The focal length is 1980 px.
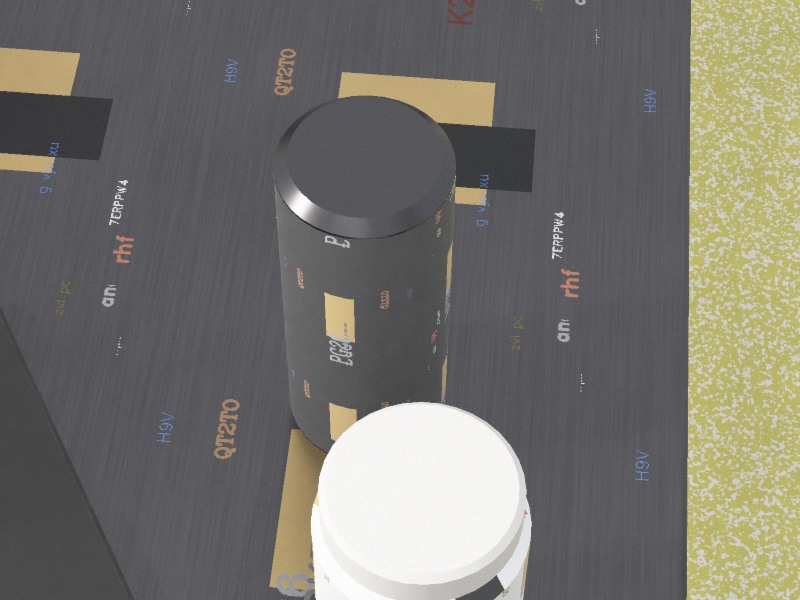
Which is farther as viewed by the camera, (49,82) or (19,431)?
(49,82)

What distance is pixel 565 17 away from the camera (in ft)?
2.572

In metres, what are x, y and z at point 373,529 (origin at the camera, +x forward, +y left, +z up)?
(0.529, 0.007, -0.061)

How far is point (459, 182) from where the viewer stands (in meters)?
0.736

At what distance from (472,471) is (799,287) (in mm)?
1039

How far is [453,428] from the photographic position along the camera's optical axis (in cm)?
54.7

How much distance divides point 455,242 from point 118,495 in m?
0.155

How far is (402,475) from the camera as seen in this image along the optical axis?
0.538 m

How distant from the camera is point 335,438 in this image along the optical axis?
65.3 cm

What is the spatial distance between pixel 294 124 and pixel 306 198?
3.0 cm

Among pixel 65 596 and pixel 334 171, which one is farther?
pixel 65 596

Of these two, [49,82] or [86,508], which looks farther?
[49,82]

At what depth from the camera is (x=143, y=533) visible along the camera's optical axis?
651 millimetres

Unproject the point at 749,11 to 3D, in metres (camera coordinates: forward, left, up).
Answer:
(1.702, -0.301, 0.248)

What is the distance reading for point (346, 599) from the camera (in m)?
0.541

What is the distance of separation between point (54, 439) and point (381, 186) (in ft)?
0.548

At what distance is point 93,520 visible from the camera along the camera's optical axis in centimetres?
64.5

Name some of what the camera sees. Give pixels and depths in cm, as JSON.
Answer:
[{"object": "can", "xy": [364, 260], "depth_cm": 56.7}]
